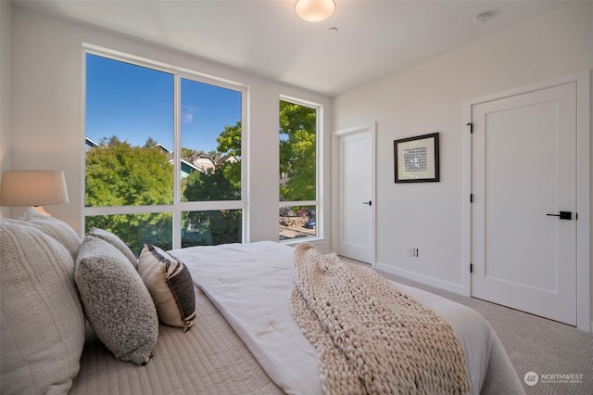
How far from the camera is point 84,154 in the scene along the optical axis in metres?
2.67

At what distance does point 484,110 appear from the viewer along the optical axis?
9.02 feet

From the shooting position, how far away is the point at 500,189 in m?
2.65

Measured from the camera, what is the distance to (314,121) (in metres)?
4.54

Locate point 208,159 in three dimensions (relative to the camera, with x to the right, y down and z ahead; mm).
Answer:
(-1160, -504, 3451)

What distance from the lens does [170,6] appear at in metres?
2.30

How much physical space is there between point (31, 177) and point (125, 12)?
165 centimetres

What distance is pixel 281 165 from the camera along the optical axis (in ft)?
13.3

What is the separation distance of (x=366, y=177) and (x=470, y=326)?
3100 mm

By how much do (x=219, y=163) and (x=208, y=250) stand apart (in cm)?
167

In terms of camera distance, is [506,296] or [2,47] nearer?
[2,47]

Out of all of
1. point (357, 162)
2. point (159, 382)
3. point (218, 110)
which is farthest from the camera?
point (357, 162)

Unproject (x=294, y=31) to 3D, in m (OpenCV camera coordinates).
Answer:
(-0.02, -1.66, 2.62)

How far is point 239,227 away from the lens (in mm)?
3711

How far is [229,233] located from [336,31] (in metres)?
2.71

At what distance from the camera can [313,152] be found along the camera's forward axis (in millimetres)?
4523

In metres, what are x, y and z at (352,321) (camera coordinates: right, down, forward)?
(0.20, 0.44, 0.93)

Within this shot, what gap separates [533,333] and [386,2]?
2.95 m

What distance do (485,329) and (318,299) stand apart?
29.3 inches

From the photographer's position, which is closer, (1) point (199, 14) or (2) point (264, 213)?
(1) point (199, 14)

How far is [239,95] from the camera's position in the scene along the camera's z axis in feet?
12.1

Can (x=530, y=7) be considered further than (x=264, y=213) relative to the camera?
No

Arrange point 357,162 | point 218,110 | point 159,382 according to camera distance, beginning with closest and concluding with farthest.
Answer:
point 159,382, point 218,110, point 357,162
